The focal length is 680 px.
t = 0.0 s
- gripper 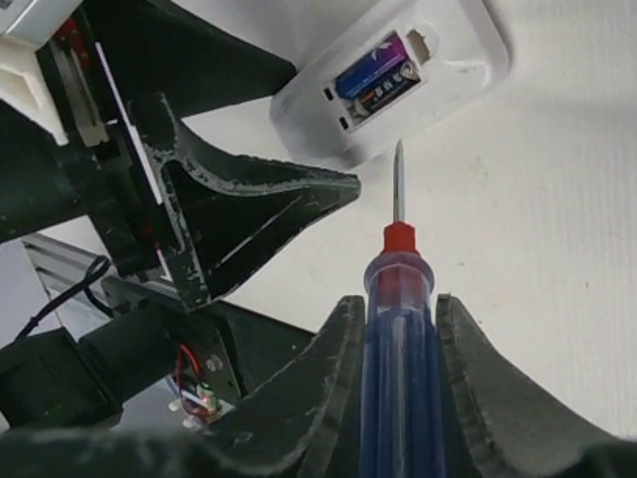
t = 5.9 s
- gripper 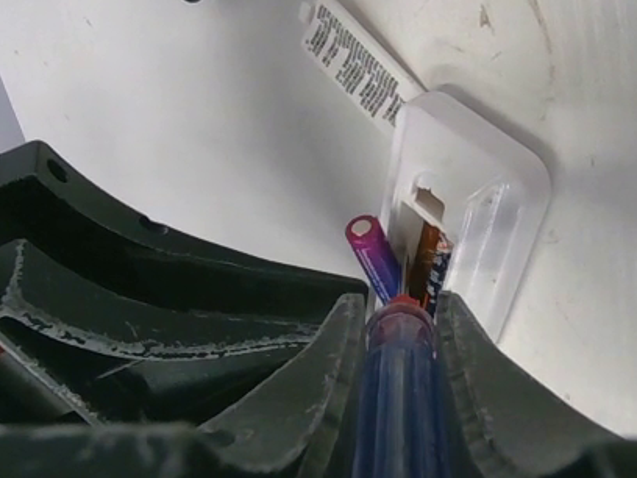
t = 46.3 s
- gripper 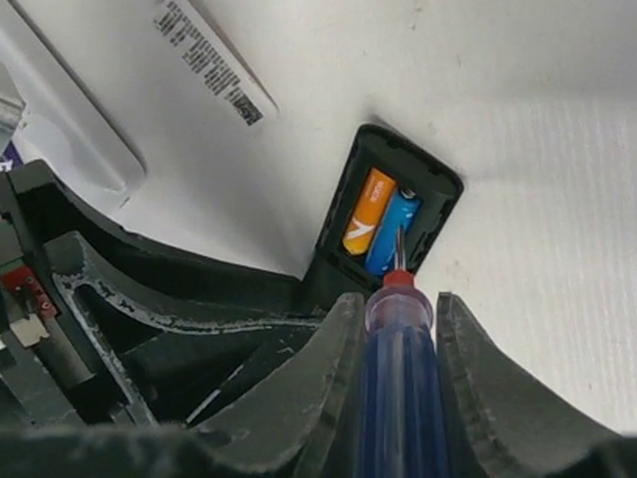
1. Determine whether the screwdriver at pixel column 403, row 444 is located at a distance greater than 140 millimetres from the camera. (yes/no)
No.
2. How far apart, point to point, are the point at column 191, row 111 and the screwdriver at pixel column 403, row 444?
210 millimetres.
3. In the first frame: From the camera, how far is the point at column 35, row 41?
183 millimetres.
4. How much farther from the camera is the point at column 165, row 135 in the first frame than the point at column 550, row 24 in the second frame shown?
39 millimetres.
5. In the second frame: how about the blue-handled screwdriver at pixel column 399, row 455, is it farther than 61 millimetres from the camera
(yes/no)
Yes.
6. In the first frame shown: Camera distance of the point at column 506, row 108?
242 millimetres.
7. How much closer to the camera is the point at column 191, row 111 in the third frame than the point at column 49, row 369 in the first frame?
255 millimetres.
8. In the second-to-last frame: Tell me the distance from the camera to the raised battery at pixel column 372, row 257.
189 millimetres.
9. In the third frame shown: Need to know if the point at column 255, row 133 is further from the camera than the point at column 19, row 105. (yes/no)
Yes.
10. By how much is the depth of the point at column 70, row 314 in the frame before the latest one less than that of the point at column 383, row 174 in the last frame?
54 millimetres.
